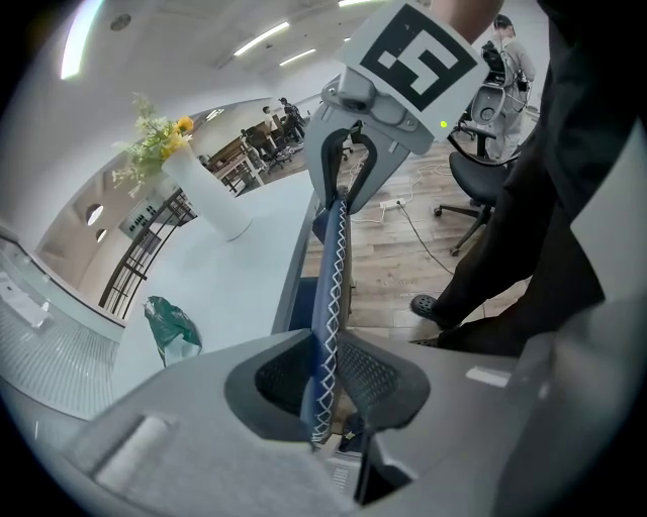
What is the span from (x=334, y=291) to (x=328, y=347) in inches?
1.70

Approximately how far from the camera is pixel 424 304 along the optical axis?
2.359ft

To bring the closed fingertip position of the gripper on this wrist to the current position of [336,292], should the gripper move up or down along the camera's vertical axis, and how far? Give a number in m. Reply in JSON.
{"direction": "up", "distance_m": 0.024}

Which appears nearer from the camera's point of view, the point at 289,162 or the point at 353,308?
the point at 353,308

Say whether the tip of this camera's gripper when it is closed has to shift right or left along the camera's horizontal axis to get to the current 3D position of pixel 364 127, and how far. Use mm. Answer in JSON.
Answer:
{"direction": "right", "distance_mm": 29}

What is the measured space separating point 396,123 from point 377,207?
1.369 metres

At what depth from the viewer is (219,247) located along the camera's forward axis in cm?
36.5

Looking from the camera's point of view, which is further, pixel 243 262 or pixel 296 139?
pixel 296 139

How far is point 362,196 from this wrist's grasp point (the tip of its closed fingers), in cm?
13.5

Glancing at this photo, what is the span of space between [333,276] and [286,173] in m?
3.281

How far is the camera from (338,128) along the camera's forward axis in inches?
4.48

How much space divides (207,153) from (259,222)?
5446 millimetres

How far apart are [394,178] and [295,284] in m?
1.791

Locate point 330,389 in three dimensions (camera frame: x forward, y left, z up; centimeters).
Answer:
(9.0, -0.6, -9.8)

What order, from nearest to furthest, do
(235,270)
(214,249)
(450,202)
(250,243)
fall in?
(235,270), (250,243), (214,249), (450,202)

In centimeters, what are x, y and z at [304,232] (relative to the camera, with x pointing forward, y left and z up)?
(29.9, 3.5, 4.7)

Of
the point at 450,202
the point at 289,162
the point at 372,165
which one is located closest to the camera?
the point at 372,165

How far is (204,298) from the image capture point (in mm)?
266

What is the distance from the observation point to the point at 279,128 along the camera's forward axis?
3619 millimetres

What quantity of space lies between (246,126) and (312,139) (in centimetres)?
570.0

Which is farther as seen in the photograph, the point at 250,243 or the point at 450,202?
the point at 450,202

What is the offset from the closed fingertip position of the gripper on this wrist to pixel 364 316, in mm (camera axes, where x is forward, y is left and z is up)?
(756, -246, -314)

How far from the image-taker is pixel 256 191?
1.714 ft

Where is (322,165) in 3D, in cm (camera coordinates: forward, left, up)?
(14.5, -0.1, 9.6)

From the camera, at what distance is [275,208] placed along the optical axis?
0.376 metres

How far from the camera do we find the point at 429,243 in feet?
3.098

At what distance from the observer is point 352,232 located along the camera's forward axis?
1276mm
